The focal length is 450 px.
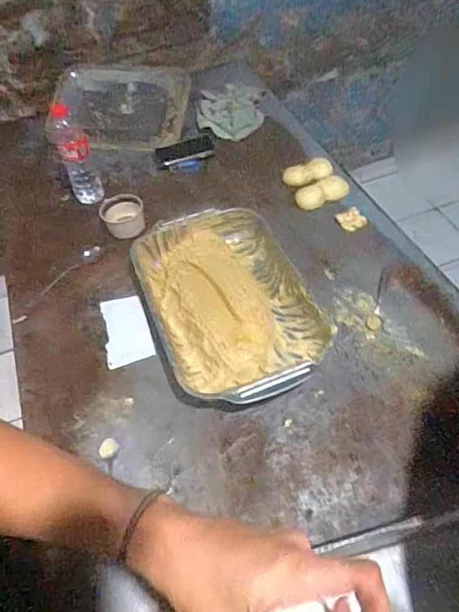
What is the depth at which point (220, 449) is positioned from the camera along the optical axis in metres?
0.69

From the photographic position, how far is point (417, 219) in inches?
82.26

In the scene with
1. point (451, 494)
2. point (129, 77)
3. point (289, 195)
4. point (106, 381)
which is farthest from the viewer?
point (129, 77)

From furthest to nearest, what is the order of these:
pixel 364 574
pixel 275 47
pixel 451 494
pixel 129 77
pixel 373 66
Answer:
pixel 373 66, pixel 275 47, pixel 129 77, pixel 451 494, pixel 364 574

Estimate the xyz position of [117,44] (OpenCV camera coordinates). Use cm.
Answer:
(-34.1, -79.4, 135.4)

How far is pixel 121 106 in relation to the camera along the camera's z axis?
1279 mm

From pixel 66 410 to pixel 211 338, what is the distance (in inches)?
10.58

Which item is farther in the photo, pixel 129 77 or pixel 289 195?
pixel 129 77

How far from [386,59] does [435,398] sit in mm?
1618

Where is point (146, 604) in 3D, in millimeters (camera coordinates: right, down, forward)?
(-105, 379, 567)

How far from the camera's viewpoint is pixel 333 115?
1.95 m

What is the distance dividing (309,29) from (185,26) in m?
0.45

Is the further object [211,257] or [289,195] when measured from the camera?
[289,195]

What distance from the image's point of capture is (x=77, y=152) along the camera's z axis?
39.32 inches

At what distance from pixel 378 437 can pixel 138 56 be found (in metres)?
1.39

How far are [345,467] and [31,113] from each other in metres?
1.38

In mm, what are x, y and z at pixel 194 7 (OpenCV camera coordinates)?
(-115, -970, 1453)

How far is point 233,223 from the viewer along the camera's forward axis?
0.95 meters

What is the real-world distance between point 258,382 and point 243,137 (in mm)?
800

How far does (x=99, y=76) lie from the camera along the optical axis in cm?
129.2

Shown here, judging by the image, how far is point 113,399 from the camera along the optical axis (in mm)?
751

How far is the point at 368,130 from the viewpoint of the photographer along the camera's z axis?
205.4 cm

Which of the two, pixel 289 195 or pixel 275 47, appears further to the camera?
pixel 275 47
